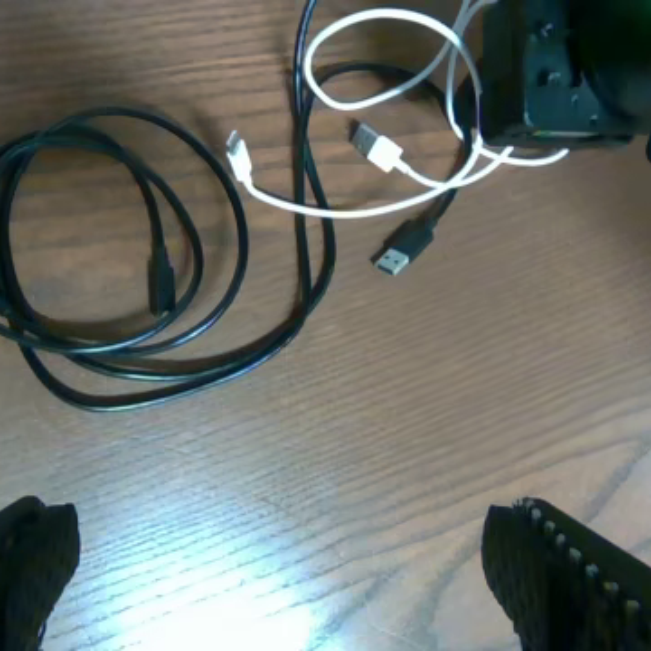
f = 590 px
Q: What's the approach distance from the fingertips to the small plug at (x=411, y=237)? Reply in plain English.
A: Ignoring sideways offset, the small plug at (x=411, y=237) is ahead of the fingertips along the approach axis by 22.8 cm.
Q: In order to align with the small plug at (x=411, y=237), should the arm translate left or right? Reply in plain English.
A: Relative to my fingers, the small plug at (x=411, y=237) is on my right.
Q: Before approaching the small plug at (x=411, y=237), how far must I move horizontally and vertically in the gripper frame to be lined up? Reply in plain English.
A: In gripper coordinates, pointing the fingers straight at the small plug at (x=411, y=237) calls for a shift of 6.7 cm to the right and 2.2 cm down.
